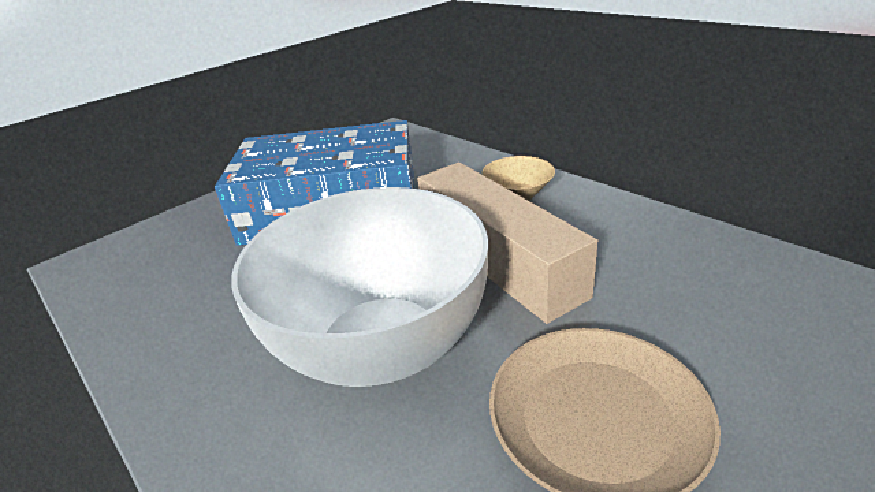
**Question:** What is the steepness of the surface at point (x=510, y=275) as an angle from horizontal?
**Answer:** roughly 90°

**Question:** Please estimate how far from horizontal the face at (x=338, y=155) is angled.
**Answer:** roughly 0°

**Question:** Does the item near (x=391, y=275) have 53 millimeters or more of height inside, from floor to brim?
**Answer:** yes

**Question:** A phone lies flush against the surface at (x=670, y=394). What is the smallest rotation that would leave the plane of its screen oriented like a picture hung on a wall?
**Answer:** roughly 67°

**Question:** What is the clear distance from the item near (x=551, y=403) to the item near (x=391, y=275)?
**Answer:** roughly 38 millimeters

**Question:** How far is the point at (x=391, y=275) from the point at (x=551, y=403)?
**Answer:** roughly 195 millimeters

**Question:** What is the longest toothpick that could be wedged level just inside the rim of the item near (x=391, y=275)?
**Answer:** roughly 188 millimeters

